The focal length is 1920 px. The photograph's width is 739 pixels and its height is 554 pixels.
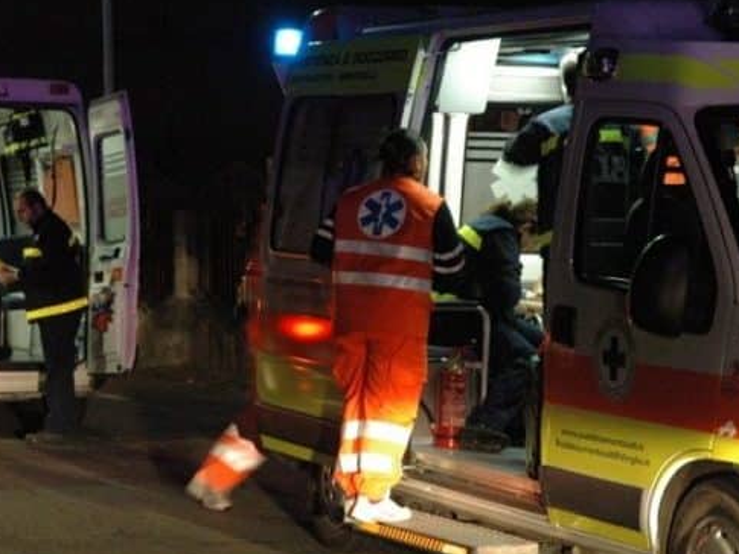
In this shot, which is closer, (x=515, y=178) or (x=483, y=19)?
(x=483, y=19)

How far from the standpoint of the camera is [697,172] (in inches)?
254

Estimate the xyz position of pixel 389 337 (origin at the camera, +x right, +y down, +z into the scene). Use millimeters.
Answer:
(81, 245, 7812)

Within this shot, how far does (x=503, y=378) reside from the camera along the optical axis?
28.8ft

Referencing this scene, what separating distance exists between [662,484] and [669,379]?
0.36 meters

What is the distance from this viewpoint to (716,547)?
20.8 feet

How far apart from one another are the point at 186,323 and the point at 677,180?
11.0 metres

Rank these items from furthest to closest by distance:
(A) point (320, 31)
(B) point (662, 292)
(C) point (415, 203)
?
(A) point (320, 31), (C) point (415, 203), (B) point (662, 292)

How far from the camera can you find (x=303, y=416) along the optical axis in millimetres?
8787

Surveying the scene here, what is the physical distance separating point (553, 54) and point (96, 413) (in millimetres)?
6150

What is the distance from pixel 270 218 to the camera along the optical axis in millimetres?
9327

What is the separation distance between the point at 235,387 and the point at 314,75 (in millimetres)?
7319

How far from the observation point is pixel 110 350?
12.8m

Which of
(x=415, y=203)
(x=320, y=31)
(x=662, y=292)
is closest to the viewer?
(x=662, y=292)

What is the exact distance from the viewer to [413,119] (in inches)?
325

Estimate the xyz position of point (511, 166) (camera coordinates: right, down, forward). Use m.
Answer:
(0.71, -0.55, 9.60)

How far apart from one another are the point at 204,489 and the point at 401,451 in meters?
2.17

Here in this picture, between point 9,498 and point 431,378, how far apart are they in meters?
2.78

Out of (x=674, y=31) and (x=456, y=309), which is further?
(x=456, y=309)

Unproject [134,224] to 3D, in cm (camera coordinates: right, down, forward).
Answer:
(-152, -34, 1246)

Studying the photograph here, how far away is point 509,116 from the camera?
387 inches

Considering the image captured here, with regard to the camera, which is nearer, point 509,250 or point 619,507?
point 619,507

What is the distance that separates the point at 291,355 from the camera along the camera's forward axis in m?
8.91
